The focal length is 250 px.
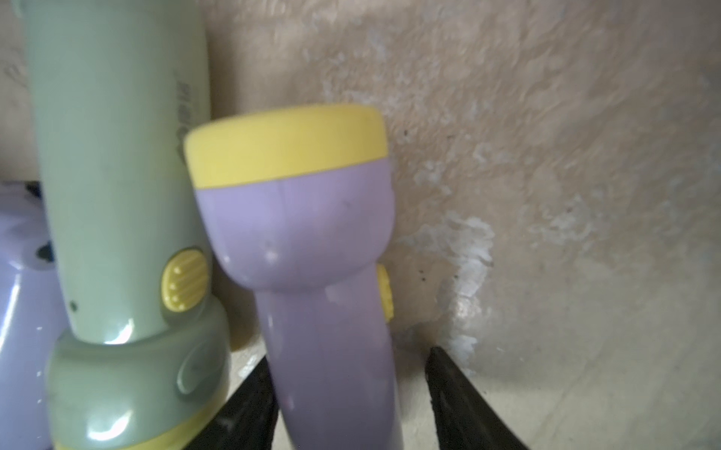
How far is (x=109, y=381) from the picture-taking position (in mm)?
63

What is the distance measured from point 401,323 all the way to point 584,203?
71mm

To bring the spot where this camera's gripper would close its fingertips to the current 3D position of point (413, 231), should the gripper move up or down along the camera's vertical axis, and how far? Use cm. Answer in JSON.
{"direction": "up", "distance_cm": 4.8}

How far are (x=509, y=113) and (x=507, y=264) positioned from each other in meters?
0.046

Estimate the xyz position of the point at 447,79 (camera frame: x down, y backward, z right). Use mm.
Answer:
(-41, -77, 28)

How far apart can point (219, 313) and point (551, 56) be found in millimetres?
127

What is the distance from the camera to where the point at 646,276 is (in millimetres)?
83

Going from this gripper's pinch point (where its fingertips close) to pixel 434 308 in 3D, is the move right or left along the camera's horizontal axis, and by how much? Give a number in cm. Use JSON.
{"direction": "right", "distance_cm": 2.8}

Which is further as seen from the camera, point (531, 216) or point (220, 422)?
point (531, 216)

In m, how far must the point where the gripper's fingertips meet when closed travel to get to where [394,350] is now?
0.015

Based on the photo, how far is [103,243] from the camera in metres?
0.061

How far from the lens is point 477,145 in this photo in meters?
0.080

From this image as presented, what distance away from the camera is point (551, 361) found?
3.66 inches

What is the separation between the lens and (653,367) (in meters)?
0.089

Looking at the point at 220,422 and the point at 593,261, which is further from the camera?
the point at 593,261

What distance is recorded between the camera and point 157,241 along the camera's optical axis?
0.065 meters

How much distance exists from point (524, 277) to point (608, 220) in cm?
3.0

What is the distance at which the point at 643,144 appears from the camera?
0.075 m

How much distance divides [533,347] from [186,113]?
0.132 m

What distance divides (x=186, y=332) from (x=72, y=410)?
0.027 meters

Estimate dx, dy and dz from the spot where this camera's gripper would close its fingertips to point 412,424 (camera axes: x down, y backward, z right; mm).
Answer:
(28, -11, 23)

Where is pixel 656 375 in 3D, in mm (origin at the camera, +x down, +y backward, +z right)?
(50, -90, 107)

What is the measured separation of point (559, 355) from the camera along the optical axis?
9.2cm

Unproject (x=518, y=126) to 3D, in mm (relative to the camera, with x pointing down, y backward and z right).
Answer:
(-28, -78, 50)

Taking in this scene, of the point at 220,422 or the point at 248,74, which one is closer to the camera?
the point at 220,422
